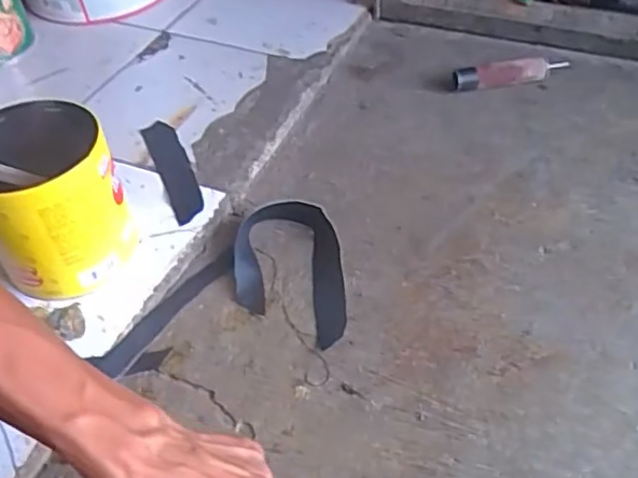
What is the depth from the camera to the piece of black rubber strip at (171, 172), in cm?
83.0
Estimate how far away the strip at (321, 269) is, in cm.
69.9
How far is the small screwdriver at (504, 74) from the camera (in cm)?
93.6
